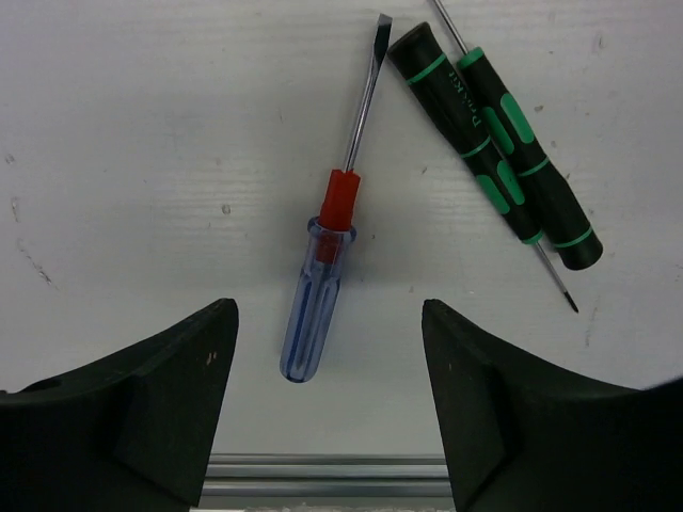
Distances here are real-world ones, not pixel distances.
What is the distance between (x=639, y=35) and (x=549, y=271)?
9.8 centimetres

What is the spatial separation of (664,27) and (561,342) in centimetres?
13.9

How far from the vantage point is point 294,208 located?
0.599 ft

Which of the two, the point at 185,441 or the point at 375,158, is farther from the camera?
the point at 375,158

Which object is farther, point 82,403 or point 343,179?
point 343,179

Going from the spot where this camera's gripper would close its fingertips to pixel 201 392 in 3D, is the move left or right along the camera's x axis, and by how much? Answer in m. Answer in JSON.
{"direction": "left", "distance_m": 0.034}

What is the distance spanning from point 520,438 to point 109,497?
0.073 meters

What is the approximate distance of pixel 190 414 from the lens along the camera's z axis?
10.7 centimetres

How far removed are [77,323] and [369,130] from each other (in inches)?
6.80

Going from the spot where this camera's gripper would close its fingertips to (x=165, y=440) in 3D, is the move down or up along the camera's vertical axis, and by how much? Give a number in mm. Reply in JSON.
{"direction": "down", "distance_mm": 24}

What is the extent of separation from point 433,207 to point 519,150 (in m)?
0.041

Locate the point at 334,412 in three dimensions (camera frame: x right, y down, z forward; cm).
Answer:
(-0.5, 8.3, 22.8)

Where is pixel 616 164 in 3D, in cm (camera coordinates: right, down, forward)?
(11.4, -4.1, 17.2)

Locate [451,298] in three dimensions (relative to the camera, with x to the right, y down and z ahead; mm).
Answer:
(51, 17, 199)

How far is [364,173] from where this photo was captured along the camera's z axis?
0.176 meters

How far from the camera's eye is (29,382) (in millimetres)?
224

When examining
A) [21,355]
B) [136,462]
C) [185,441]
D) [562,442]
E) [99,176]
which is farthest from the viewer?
[21,355]

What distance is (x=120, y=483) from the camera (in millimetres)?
75

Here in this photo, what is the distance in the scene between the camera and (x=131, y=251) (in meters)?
0.192

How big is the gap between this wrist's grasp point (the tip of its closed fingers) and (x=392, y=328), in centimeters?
6.6

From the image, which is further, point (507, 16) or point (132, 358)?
point (507, 16)

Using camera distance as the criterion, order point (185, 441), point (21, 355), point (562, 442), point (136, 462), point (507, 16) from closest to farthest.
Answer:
1. point (562, 442)
2. point (136, 462)
3. point (185, 441)
4. point (507, 16)
5. point (21, 355)

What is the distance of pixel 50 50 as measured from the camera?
15.9 cm

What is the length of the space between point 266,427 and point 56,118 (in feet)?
0.594

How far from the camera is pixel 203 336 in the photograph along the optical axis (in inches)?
4.58

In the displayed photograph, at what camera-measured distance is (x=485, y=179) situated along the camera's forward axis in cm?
16.5

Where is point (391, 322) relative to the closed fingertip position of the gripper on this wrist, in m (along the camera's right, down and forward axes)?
(0.029, 0.013, 0.055)
